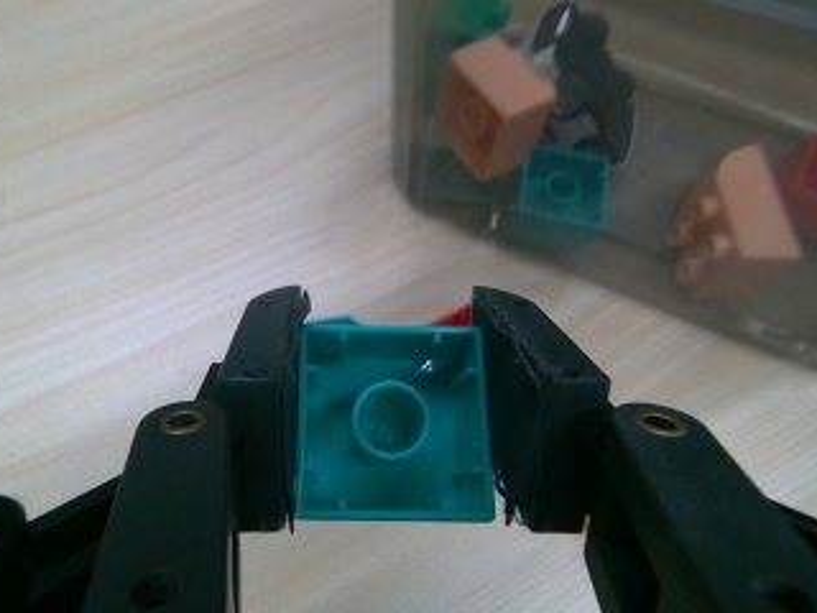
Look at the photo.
The physical width of the orange brick at (x=499, y=95) comes out to 4 centimeters.
The distance from the camera to the orange brick at (x=499, y=95) comes out to 17 centimeters.
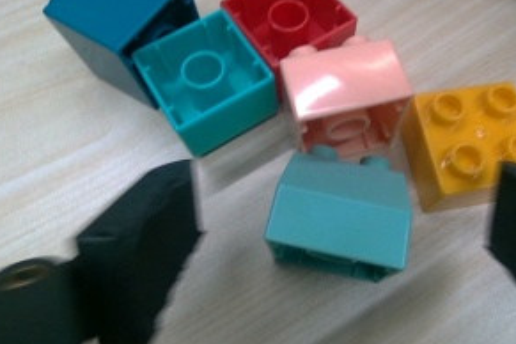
The physical width of the teal block at (x=204, y=70) comes out to 3 centimeters.
The distance from the camera to the pink block at (x=348, y=89) comes out to 10 centimeters.
